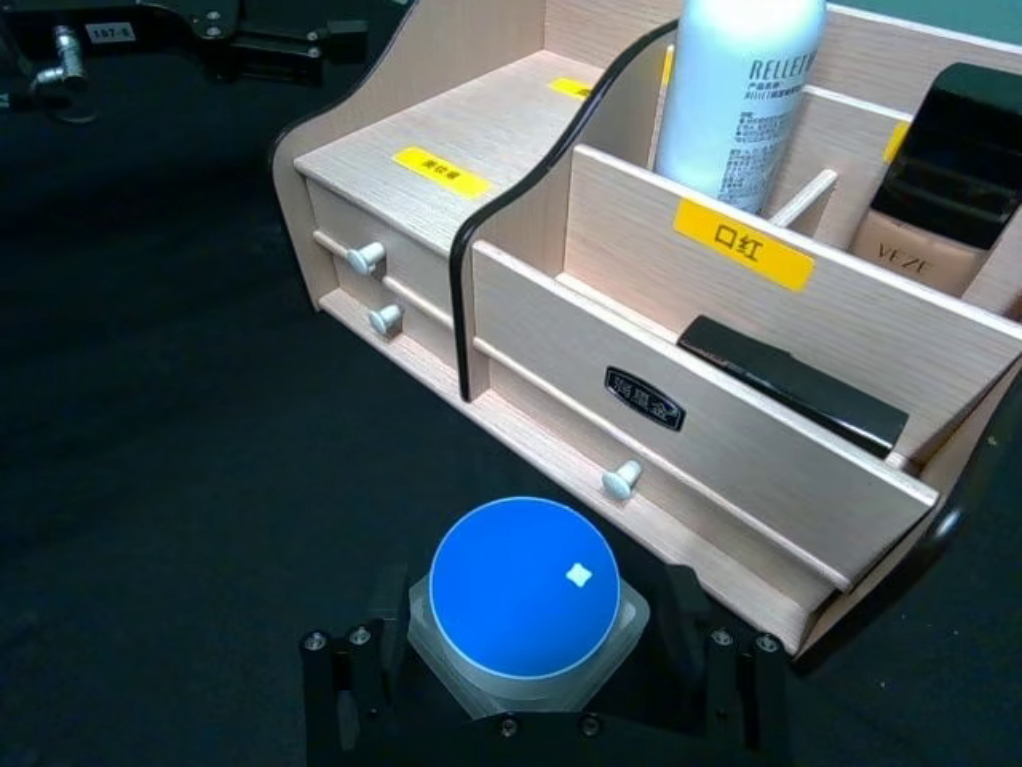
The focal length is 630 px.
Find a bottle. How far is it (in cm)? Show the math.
Location: (743, 51)
Endpoints: (673, 73), (796, 108)
Size in the image = √((796 − 673)² + (108 − 73)²) = 128 px
Actual size ≈ 4.1 cm
Distance from the camera = focal length × actual size / size in the image = 630 × 4.1 / 128 = 20.2 cm
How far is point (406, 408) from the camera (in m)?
0.29
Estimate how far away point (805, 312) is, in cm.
20.8
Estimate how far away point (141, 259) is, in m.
0.36
